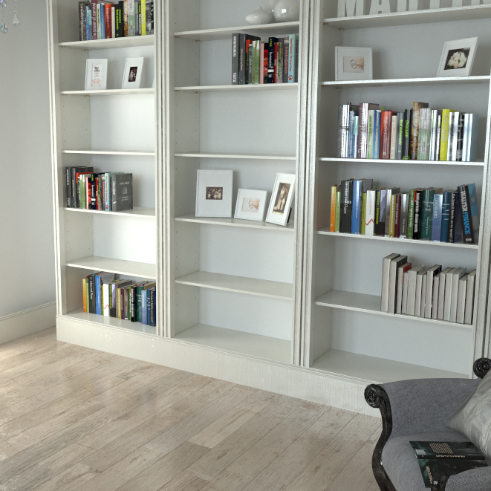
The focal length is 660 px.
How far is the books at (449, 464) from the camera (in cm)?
225.4
